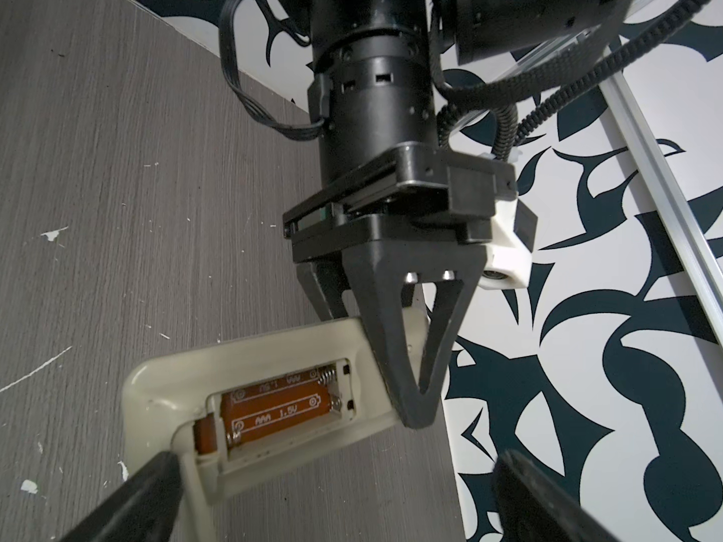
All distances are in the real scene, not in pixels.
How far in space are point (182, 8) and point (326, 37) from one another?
0.52m

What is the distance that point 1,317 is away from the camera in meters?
0.25

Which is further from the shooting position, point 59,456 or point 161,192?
point 161,192

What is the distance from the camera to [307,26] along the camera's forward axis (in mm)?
166

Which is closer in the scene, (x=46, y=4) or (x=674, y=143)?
(x=46, y=4)

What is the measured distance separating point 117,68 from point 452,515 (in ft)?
2.57

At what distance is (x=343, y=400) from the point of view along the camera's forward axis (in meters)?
0.13

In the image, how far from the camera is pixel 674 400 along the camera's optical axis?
483 mm

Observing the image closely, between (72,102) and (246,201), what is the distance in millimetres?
203

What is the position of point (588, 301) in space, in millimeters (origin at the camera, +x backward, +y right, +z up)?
(-567, 362, -47)

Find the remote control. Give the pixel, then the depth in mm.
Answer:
(276, 356), 122 mm

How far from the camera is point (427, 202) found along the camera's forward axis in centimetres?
12.6

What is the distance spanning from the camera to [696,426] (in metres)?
0.47

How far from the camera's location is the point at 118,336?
11.85 inches

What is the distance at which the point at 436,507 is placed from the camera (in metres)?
0.56

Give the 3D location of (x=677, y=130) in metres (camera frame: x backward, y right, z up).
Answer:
(-0.528, 0.457, 0.192)

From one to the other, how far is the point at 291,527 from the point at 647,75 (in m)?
0.79

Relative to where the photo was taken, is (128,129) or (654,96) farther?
(654,96)
